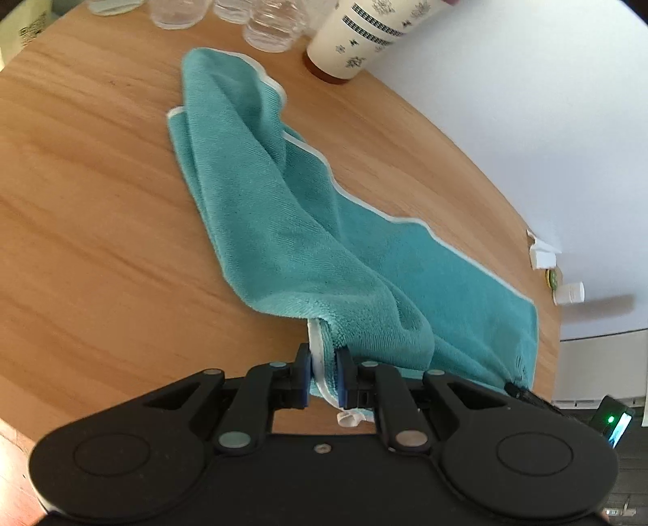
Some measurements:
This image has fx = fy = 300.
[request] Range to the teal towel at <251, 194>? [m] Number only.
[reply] 0.187
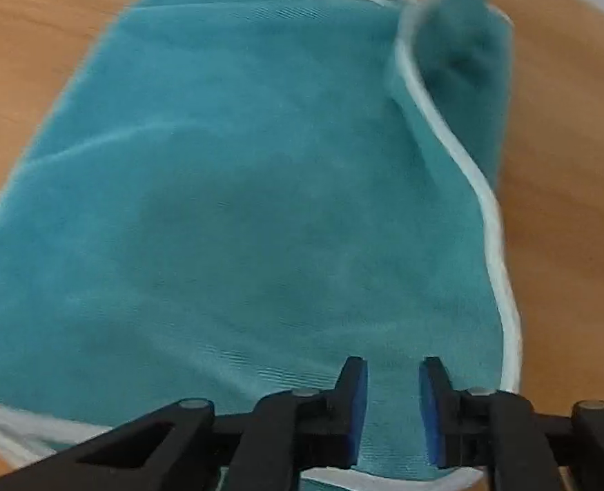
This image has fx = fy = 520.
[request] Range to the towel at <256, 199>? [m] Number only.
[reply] 0.248
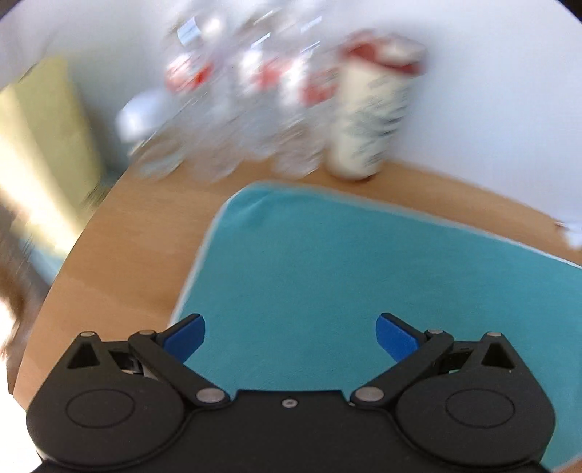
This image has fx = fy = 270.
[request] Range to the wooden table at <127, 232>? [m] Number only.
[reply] 0.327
